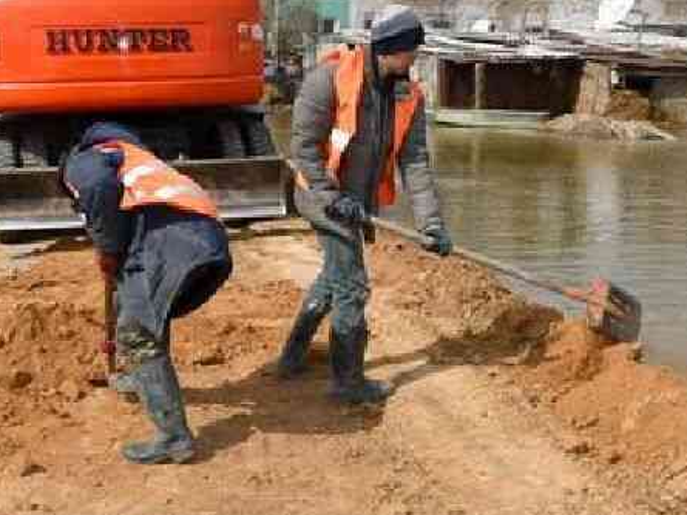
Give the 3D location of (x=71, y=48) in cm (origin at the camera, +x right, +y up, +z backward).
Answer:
(-190, 146, -858)

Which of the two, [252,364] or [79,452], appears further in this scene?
[252,364]

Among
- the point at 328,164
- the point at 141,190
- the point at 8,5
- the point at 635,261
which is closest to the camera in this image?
the point at 141,190

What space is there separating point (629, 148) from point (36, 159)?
19432mm

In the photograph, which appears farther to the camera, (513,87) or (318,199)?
(513,87)

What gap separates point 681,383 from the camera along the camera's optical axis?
18.9ft

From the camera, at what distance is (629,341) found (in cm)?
656

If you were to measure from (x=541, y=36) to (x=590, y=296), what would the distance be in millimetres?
33387

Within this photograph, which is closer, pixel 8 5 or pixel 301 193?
pixel 301 193

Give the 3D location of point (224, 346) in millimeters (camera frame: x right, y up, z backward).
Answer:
(-629, -470, -6490)

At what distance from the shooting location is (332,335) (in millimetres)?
5658

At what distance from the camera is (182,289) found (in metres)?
4.75

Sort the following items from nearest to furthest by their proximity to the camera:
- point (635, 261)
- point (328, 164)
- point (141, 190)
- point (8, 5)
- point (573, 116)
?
point (141, 190), point (328, 164), point (8, 5), point (635, 261), point (573, 116)

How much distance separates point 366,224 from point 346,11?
40.5 m

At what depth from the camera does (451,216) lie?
15.3m

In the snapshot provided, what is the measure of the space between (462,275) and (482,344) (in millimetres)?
1726

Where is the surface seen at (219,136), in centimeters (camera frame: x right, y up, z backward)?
(-99, 97, -986)

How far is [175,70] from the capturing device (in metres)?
8.73

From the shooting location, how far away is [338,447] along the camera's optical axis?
516cm

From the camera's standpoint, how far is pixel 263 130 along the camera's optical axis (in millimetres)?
9724

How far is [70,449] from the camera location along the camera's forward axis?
16.6 feet

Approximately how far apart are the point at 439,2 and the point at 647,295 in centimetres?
3754

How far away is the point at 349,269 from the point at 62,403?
145cm
